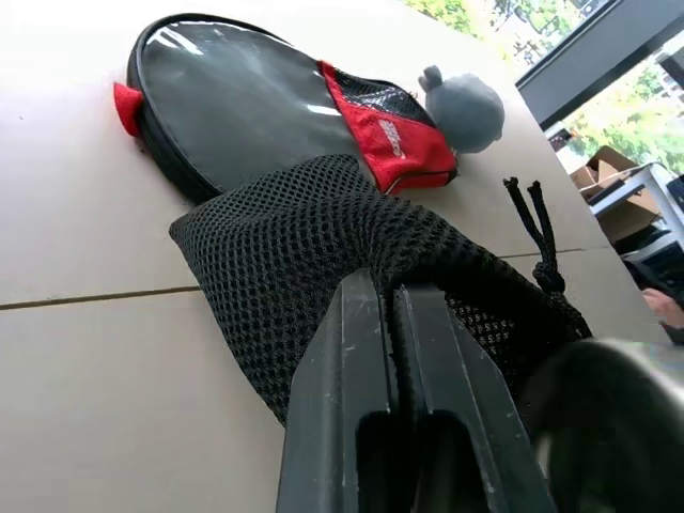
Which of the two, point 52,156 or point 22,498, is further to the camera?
point 52,156

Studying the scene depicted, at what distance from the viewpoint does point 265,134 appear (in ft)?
0.849

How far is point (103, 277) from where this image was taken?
0.610 ft

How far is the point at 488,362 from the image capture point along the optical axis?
6.4 cm

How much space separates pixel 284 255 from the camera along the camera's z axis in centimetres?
11.8

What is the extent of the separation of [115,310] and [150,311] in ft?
0.046

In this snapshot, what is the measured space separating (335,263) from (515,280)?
0.045 meters

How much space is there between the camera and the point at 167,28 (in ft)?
0.821

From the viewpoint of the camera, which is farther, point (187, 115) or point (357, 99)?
point (357, 99)

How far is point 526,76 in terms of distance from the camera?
47.69 inches

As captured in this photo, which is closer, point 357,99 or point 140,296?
point 140,296

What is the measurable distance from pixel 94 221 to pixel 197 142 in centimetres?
6.6

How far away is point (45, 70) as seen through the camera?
0.217m

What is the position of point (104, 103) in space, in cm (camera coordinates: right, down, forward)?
(-13.0, -8.5, 22.8)

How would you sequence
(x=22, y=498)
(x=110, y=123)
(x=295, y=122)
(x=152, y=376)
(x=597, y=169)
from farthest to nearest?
(x=597, y=169), (x=295, y=122), (x=110, y=123), (x=152, y=376), (x=22, y=498)

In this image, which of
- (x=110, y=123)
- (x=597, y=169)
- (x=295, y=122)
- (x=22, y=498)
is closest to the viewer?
(x=22, y=498)

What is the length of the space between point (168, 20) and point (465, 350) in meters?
0.276

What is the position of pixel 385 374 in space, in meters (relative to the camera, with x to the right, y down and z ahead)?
(0.006, 0.017, 0.061)

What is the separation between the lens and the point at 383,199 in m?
0.118

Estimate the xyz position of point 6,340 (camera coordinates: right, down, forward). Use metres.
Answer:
(-0.125, 0.031, 0.156)

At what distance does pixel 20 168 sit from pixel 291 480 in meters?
0.206

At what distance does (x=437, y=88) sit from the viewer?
0.387 metres

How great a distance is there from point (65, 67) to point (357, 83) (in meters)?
0.209
